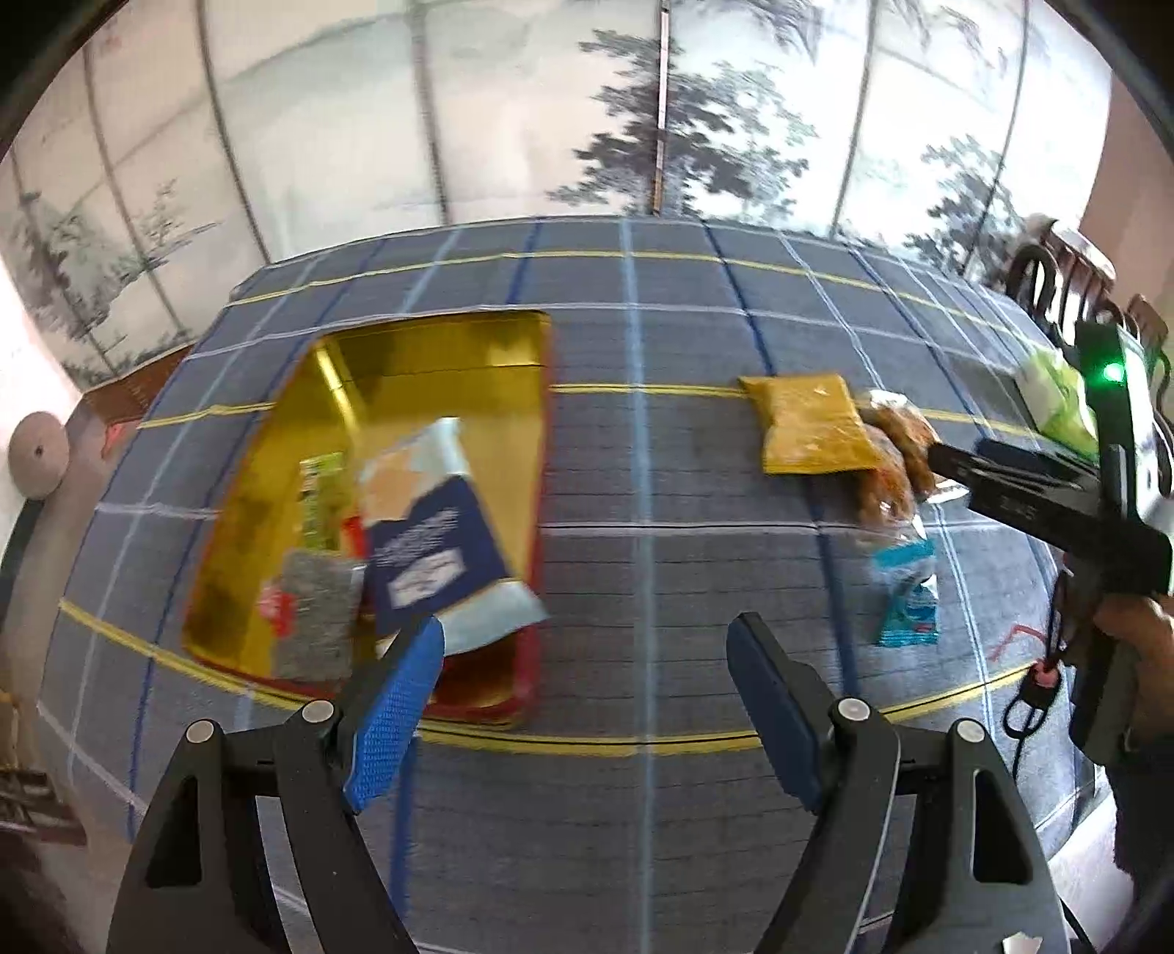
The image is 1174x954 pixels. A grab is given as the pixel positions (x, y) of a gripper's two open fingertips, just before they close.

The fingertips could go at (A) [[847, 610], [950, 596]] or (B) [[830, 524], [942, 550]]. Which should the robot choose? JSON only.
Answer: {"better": "A", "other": "slips"}

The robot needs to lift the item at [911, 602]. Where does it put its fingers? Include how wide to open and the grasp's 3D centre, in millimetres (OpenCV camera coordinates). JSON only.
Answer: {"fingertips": [[858, 602], [942, 594]], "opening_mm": 64, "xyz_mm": [173, 54, 196]}

